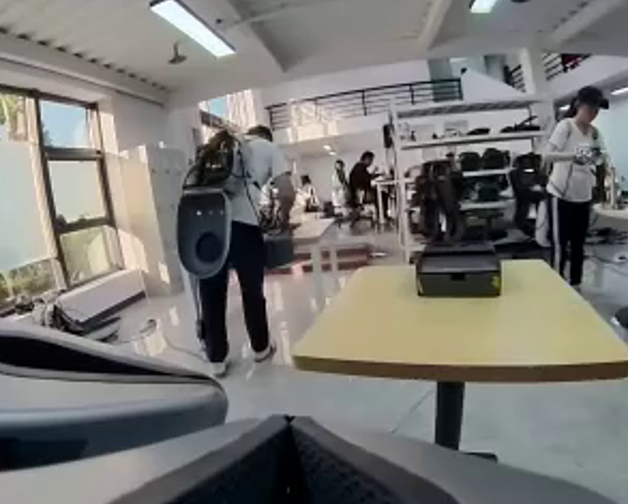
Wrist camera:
Input: am i right that the point at x=374, y=9 is further from camera than the point at x=52, y=3
Output: yes
Input: Find the distance between the point at x=410, y=43 and the point at x=3, y=99. Tell me briefly.
Output: Estimated: 7.63 m.
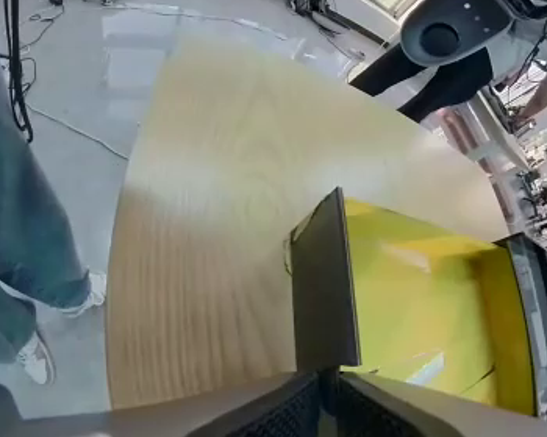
Input: am i right that the point at x=325, y=61 is further from camera than the point at x=147, y=159
Output: yes
Input: Find the distance between the point at x=325, y=61 and the point at x=189, y=141. Tell me briefly.
Output: Estimated: 3.66 m.
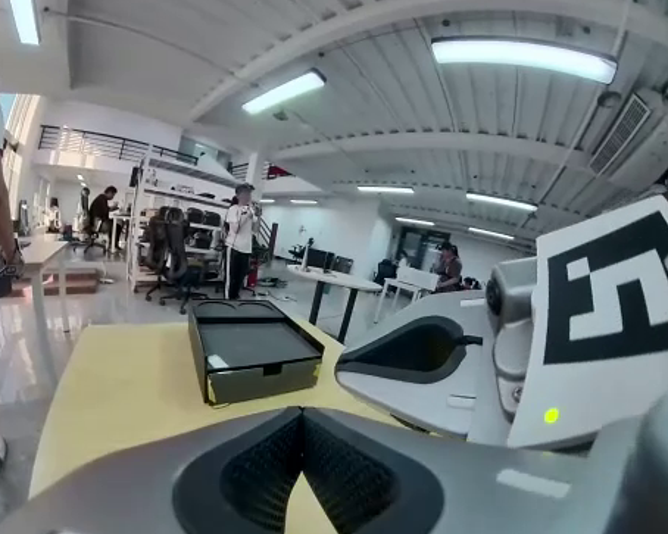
Input: am i right that the point at x=158, y=253 is further from camera than the point at x=380, y=103
Output: no
Input: Find the distance between the point at x=324, y=209 and the point at x=418, y=227. Tell me briefly.
Output: Estimated: 4.31 m.
